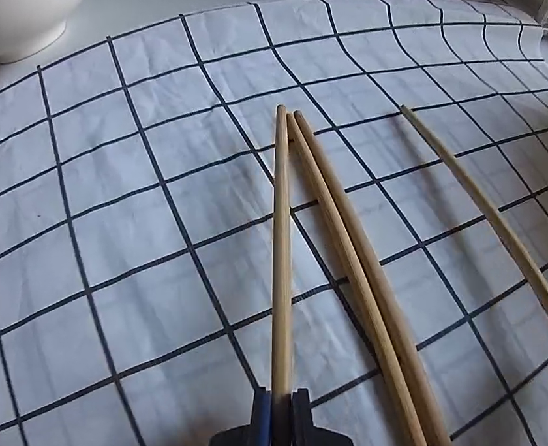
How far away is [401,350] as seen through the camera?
0.468 feet

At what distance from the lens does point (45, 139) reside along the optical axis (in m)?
0.195

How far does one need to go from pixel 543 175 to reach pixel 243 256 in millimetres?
192

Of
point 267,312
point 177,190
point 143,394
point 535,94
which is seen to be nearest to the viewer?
point 143,394

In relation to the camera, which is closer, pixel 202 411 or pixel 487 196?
pixel 202 411

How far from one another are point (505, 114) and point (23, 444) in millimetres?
326

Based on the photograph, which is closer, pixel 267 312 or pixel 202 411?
pixel 202 411

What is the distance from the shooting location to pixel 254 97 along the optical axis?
0.717ft

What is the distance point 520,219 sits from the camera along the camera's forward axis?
0.618ft

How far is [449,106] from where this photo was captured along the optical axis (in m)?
0.233

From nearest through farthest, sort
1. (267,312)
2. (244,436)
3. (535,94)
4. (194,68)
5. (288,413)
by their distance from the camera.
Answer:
(244,436)
(288,413)
(267,312)
(194,68)
(535,94)

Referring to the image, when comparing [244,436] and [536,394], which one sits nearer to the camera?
[244,436]

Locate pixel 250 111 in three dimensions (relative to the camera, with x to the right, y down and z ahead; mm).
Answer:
(-12, -61, 212)

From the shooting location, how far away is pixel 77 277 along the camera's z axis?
154 mm

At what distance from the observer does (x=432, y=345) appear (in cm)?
14.8

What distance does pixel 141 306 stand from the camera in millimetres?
149

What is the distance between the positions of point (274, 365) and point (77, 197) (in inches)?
4.86

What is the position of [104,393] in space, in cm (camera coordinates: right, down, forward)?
(-6.4, 6.1, 12.9)

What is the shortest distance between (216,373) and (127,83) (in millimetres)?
172

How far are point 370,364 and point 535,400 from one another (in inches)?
3.23

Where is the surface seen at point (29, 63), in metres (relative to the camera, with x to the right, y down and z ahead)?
(-0.185, -0.132, 0.251)

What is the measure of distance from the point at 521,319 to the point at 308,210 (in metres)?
0.112

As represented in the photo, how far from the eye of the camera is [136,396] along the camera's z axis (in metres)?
0.130
